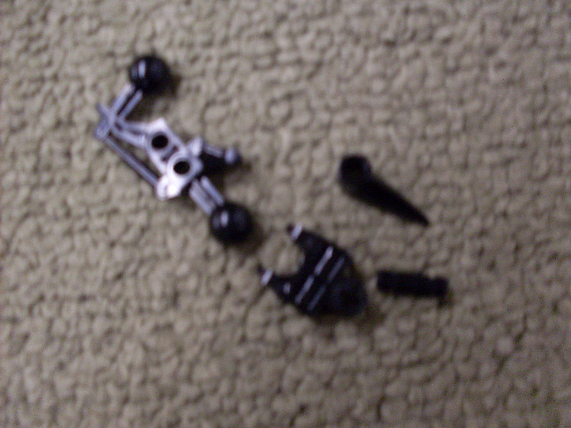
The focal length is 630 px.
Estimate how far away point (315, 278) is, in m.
0.137
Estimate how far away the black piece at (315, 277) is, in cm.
14.3
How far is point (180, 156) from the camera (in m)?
0.139
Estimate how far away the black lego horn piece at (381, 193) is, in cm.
14.6
